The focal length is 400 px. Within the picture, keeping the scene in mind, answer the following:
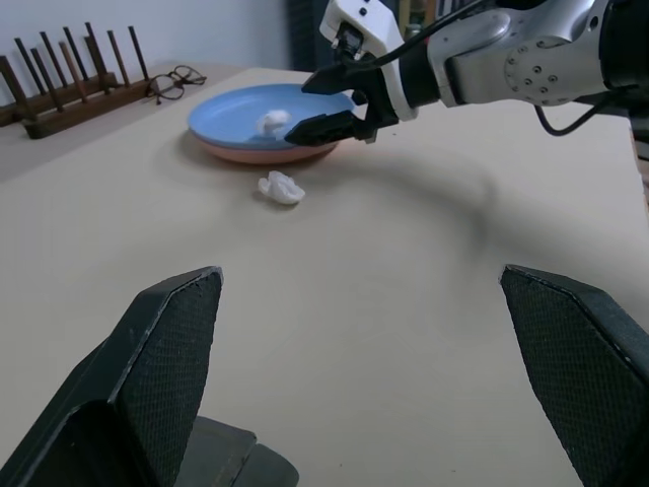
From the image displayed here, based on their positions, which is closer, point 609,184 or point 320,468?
point 320,468

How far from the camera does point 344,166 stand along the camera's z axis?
0.411 meters

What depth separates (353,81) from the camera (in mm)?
340

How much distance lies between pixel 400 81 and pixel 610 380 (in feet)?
1.016

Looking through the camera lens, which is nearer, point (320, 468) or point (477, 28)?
point (320, 468)

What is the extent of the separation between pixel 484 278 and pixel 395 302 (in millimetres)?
67

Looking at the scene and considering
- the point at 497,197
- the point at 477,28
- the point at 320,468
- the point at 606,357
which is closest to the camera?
the point at 606,357

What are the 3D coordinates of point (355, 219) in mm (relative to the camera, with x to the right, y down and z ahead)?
(26, -23, 334)

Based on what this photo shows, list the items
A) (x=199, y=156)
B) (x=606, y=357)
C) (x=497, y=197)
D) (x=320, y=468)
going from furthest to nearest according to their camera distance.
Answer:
(x=199, y=156)
(x=497, y=197)
(x=320, y=468)
(x=606, y=357)

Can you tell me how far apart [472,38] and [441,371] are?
0.793ft

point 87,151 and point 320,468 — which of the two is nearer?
point 320,468

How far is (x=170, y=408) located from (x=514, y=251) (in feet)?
0.926

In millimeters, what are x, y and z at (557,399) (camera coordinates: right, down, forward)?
(47, 30, 79)

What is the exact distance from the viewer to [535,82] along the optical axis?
0.921ft

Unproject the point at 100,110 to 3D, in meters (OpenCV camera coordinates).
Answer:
(-0.322, -0.198, 0.568)

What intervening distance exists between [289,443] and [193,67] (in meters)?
0.753

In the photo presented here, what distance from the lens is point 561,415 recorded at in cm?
7.7

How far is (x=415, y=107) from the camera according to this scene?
34.6 cm

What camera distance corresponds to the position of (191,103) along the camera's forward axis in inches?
23.20

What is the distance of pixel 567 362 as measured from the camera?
75 mm

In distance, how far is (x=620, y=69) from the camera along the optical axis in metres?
0.245

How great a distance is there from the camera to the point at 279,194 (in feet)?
1.146

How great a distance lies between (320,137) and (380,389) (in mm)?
248
